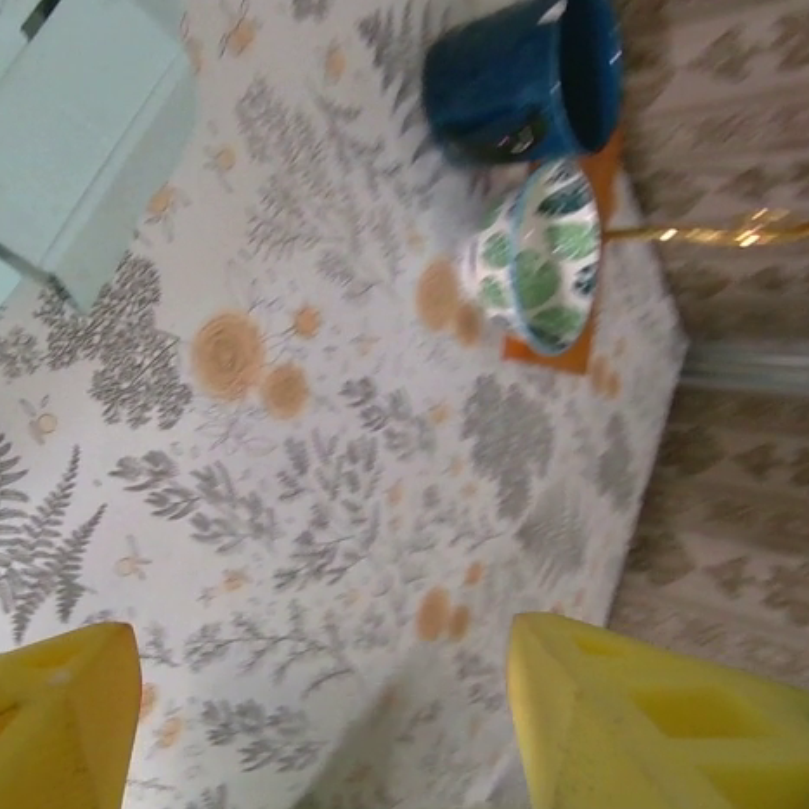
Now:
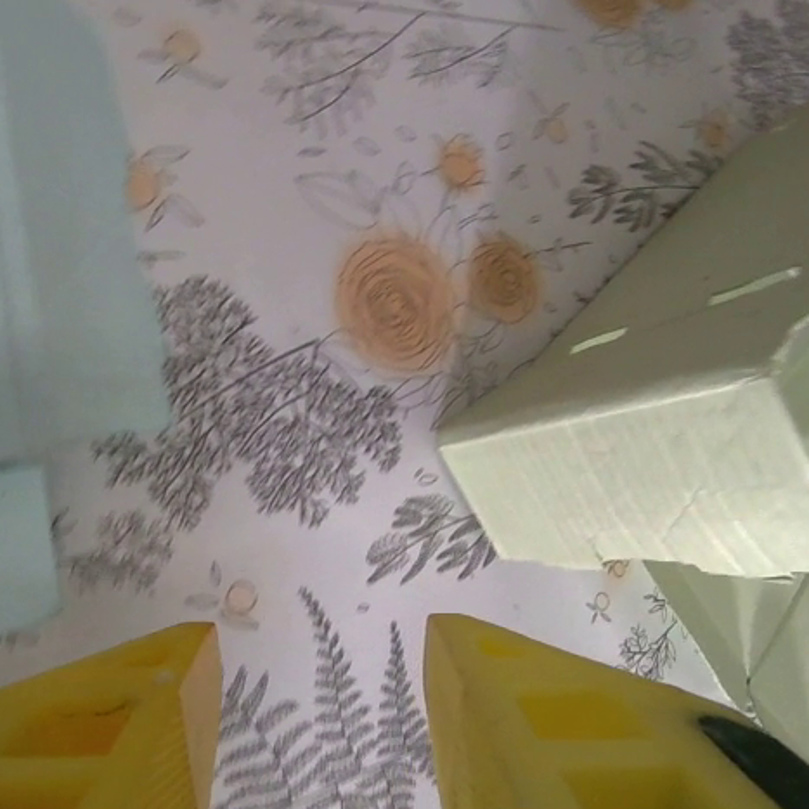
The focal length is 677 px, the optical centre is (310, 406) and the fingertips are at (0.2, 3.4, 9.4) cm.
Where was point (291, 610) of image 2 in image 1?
[63, 451]
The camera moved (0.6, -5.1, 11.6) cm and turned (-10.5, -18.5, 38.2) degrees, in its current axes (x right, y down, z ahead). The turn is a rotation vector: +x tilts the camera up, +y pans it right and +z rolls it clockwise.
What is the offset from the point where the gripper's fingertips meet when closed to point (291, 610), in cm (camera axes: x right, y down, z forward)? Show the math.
In image 1: (63, 451)
Lens distortion: small
With the camera's turn undone = (63, 451) rotated by (10.5, 18.5, -38.2) degrees = (314, 401)
Shift in y = 401 - 610 = -209 px
Pixels from centre = 401 - 406 = -5 px
Depth = (focal length × move down - pixels from centre × move ahead) / shift = (677 × (-5.1) - (-5) × 11.6) / (-209) = (-3452.7 - (-58)) / (-209) = -3394.7 / (-209) = 16.2 cm
Right of the camera = (x - centre x) × depth / focal length = (291 - 310) × 16.2 / 677 = -0.5 cm
Down from the camera = (y - centre y) × depth / focal length = (610 - 406) × 16.2 / 677 = 4.9 cm
From the fingertips = (right, down, depth) - fingertips = (-0.5, 4.9, 16.2) - (0.2, 3.4, 9.4) = (-0.7, 1.5, 6.8) cm
Would closing now pinch that exact spot? no
